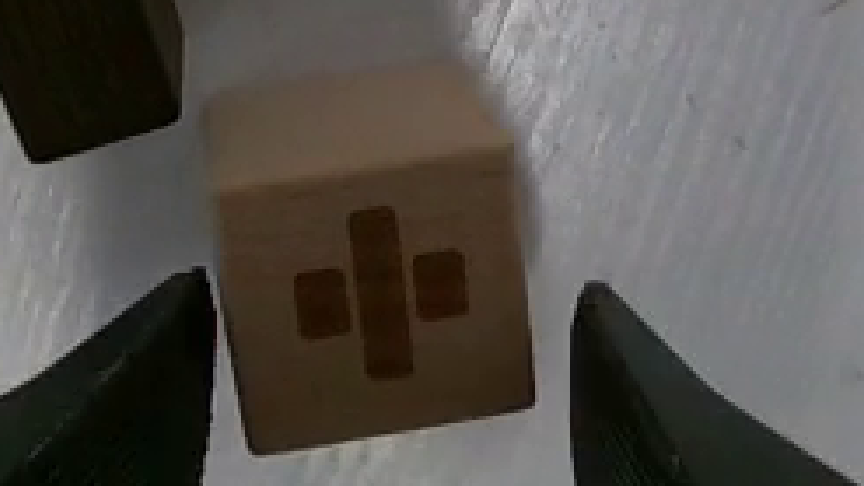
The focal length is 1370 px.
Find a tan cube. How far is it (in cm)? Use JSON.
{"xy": [362, 190], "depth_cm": 13.0}
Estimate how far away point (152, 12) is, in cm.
12.6
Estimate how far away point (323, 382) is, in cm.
13.6
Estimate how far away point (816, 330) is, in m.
0.177
